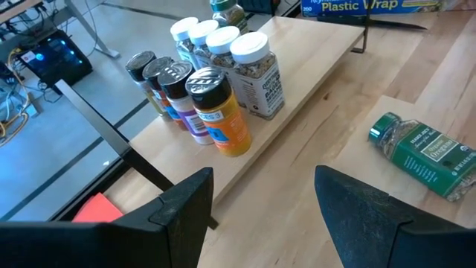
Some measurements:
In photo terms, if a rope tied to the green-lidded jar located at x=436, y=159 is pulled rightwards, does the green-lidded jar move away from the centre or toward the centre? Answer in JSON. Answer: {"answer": "away from the centre"}
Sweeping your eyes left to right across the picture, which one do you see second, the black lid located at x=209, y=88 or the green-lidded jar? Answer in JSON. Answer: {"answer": "the green-lidded jar"}
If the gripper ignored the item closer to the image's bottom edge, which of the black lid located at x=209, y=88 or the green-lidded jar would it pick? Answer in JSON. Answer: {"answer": "the black lid"}
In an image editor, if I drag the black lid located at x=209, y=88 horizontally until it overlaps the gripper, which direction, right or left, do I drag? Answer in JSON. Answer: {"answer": "right"}
